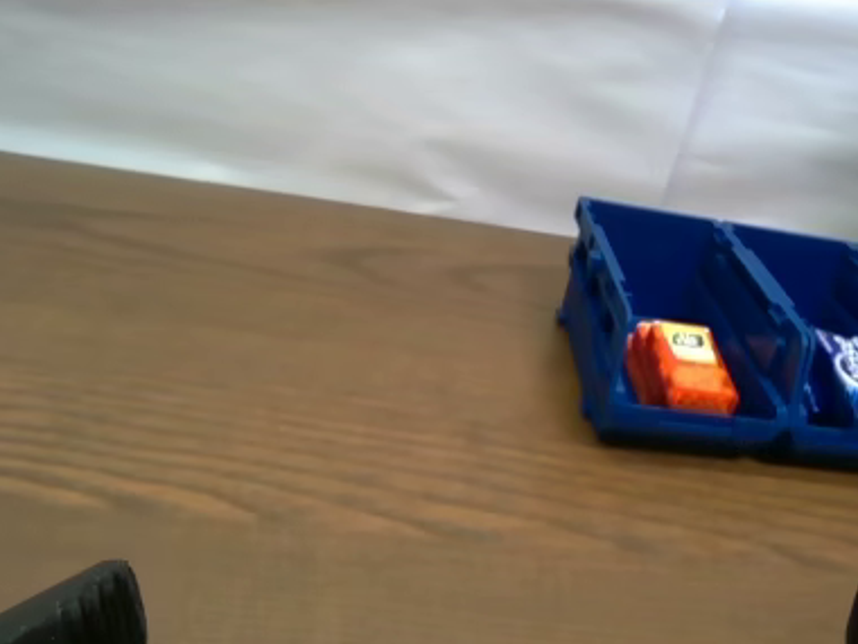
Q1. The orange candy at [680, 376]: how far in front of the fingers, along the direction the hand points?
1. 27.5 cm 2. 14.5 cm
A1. 1

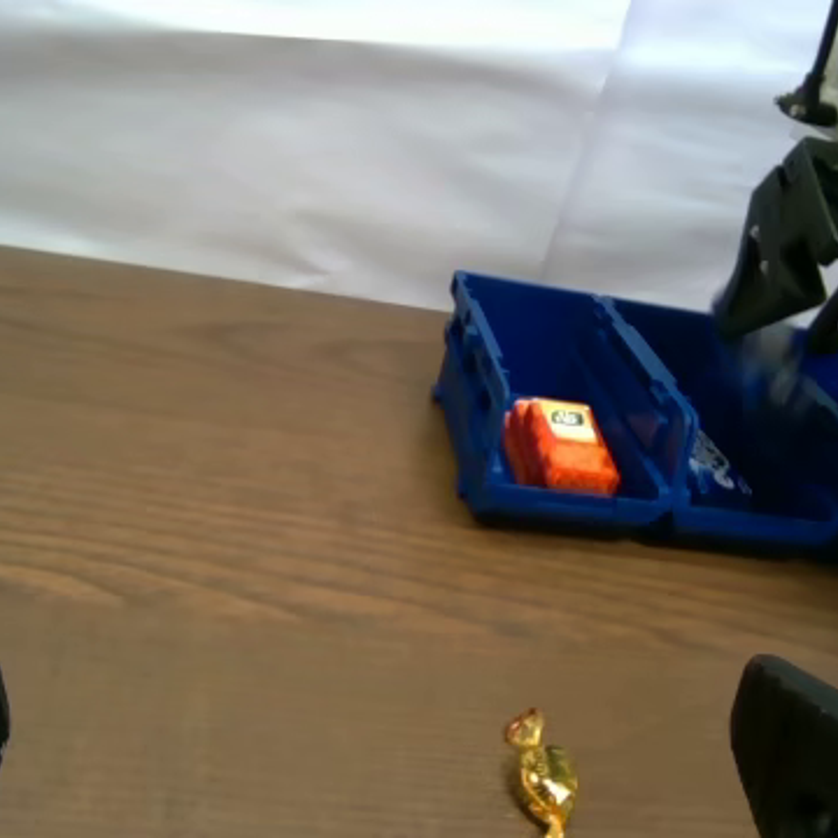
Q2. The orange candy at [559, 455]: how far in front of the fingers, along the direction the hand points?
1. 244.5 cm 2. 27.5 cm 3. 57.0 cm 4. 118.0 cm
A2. 2

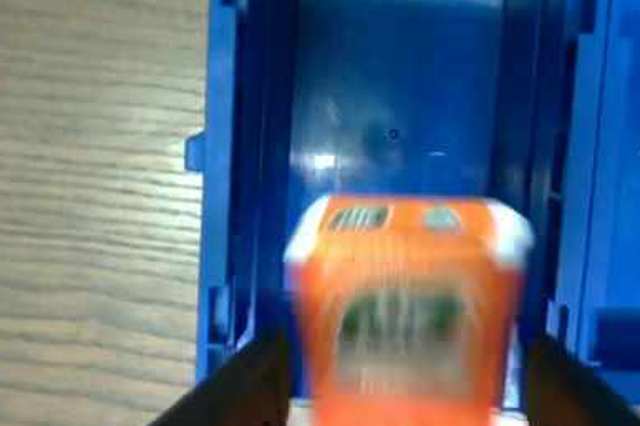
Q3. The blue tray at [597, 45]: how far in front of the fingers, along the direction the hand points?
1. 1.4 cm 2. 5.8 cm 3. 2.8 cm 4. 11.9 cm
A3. 2

